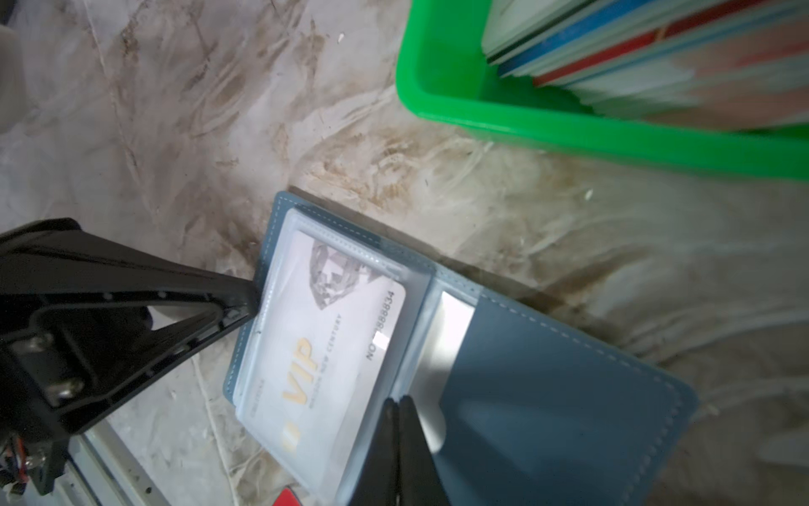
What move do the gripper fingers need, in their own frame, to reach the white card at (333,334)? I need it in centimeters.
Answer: 2.5 centimetres to the left / 1.5 centimetres up / 1.9 centimetres forward
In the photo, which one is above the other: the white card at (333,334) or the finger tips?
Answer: the white card at (333,334)
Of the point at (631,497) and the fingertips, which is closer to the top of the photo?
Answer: the fingertips
